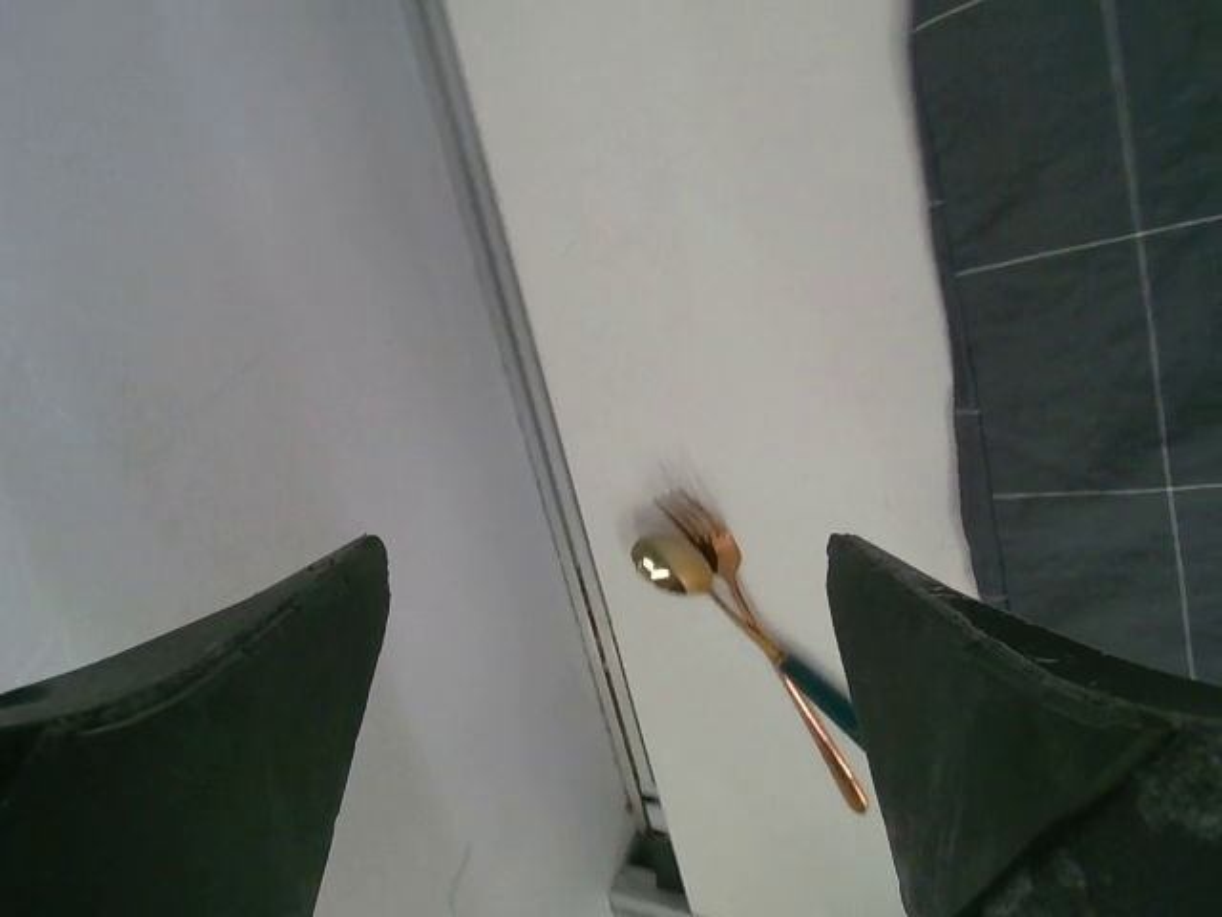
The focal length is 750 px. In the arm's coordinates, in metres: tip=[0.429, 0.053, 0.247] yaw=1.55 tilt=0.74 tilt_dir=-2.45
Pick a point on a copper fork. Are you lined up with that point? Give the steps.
Copper fork: at (701, 526)
Going straight down, the gripper lands at: (871, 355)
Gap right in the picture: about -0.080 m
Gap up in the picture: about -0.102 m
Picture right, in the arm's axes = (cos(yaw), sin(yaw)) = (cos(1.55), sin(1.55)) = (0.021, 1.000)
Picture up, in the arm's axes = (-sin(yaw), cos(yaw)) = (-1.000, 0.021)
Move = gap right * picture right + gap up * picture up = -0.080 * (0.021, 1.000) + (-0.102) * (-1.000, 0.021) = (0.100, -0.082) m
New position = tip + move = (0.429, 0.053) + (0.100, -0.082) = (0.529, -0.029) m
Distance to move = sqrt(0.100^2 + (-0.082)^2) = 0.129 m
Lined up (within 0.02 m)? 0.129 >= 0.02, so no
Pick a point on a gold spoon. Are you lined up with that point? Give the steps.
Gold spoon: at (669, 562)
Going straight down, the gripper lands at: (871, 355)
Gap right in the picture: about -0.091 m
Gap up in the picture: about -0.119 m
Picture right, in the arm's axes = (cos(yaw), sin(yaw)) = (cos(1.55), sin(1.55)) = (0.021, 1.000)
Picture up, in the arm's axes = (-sin(yaw), cos(yaw)) = (-1.000, 0.021)
Move = gap right * picture right + gap up * picture up = -0.091 * (0.021, 1.000) + (-0.119) * (-1.000, 0.021) = (0.117, -0.093) m
New position = tip + move = (0.429, 0.053) + (0.117, -0.093) = (0.546, -0.040) m
Distance to move = sqrt(0.117^2 + (-0.093)^2) = 0.149 m
Lined up (within 0.02 m)? 0.149 >= 0.02, so no
